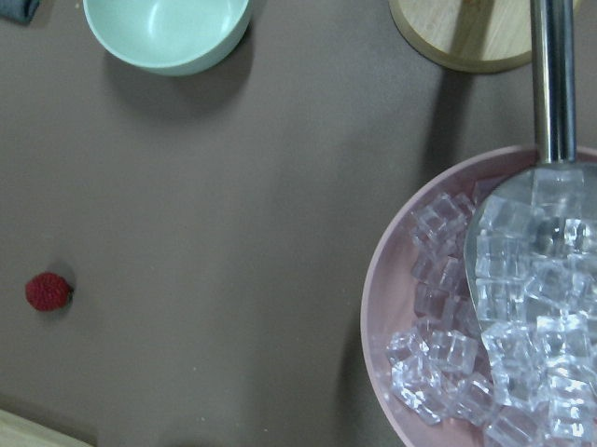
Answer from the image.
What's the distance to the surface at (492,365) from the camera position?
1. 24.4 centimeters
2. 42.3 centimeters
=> 1. 24.4 centimeters
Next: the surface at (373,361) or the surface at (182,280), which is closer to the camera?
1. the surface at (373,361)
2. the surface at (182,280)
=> 1. the surface at (373,361)
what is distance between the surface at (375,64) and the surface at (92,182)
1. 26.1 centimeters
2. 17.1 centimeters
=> 1. 26.1 centimeters
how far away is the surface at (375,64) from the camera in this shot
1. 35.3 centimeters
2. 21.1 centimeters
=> 1. 35.3 centimeters
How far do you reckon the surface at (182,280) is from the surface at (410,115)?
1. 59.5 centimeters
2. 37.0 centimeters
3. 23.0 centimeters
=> 3. 23.0 centimeters
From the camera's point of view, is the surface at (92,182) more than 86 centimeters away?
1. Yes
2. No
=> 2. No
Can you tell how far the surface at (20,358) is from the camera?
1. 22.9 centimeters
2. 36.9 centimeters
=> 2. 36.9 centimeters
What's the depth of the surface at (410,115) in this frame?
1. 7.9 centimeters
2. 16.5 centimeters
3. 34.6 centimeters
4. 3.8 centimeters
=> 3. 34.6 centimeters
